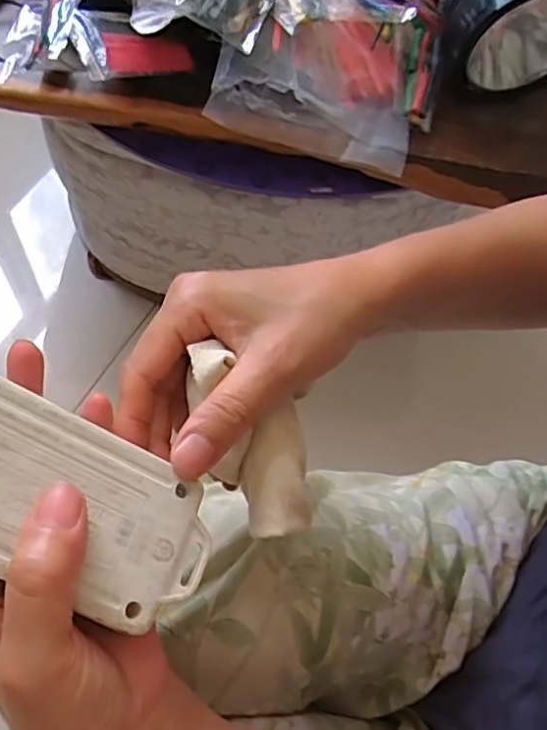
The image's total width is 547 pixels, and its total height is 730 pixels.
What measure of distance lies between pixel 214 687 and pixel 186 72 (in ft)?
1.49

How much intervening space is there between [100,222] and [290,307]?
0.49m

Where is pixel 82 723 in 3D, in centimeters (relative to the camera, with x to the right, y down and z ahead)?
(-6.1, 11.5, 18.9)

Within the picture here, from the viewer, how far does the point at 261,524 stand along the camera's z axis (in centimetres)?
23.9

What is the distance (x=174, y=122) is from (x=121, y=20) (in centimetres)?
8.5

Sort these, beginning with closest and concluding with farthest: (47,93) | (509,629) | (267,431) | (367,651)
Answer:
(267,431) → (367,651) → (509,629) → (47,93)

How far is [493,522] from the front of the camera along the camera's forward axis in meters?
0.43

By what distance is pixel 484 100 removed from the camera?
22.23 inches

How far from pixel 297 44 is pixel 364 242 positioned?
0.23 m

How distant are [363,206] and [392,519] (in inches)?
12.60

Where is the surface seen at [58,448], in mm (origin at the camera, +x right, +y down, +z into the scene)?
(-74, 29, 204)

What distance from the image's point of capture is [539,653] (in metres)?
0.38

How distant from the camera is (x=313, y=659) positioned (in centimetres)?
32.5

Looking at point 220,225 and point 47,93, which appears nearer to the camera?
point 47,93

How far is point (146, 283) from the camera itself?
74.3cm

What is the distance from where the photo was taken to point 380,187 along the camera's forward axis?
55.9 cm

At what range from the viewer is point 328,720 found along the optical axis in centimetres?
36.9

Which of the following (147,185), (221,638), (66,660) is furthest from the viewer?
(147,185)

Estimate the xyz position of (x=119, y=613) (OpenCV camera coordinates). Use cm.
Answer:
(-5.2, 8.3, 20.0)

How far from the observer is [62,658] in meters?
0.18

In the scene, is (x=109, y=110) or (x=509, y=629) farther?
(x=109, y=110)

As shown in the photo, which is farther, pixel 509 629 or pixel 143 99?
pixel 143 99

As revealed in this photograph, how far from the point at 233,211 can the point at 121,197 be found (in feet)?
0.40
